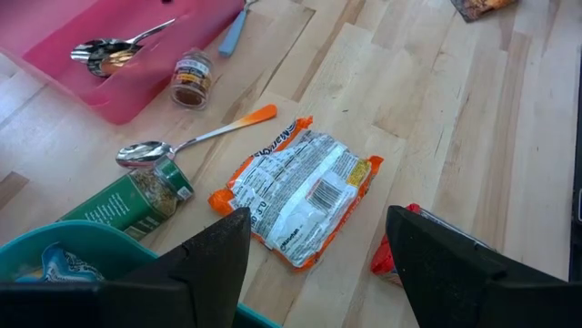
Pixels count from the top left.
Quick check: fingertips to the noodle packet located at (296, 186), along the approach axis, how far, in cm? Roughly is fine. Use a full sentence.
In the gripper's forward direction, the gap from the tips to the noodle packet located at (296, 186) measures 14 cm.
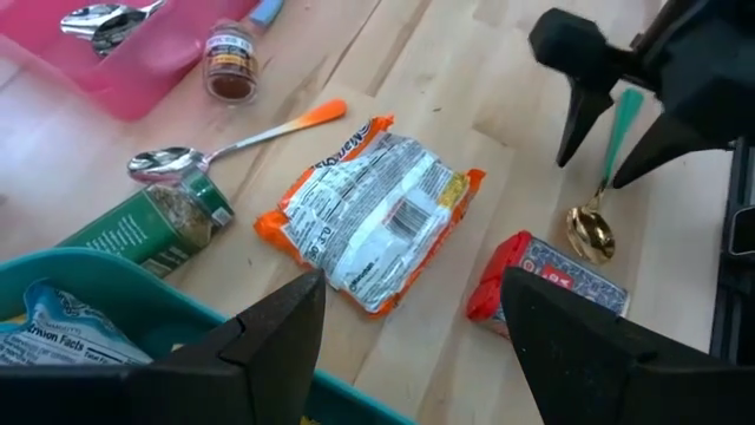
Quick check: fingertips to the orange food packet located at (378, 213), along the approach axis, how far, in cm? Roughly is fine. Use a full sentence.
In the gripper's forward direction, the gap from the tips to the orange food packet located at (378, 213) measures 15 cm.
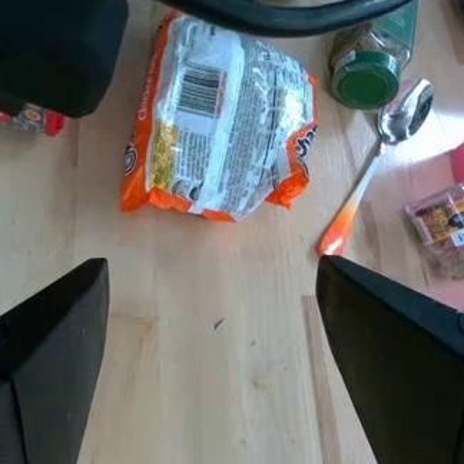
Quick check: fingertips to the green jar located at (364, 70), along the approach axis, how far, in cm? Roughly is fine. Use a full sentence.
In the gripper's forward direction, the gap from the tips to the green jar located at (364, 70) measures 23 cm.
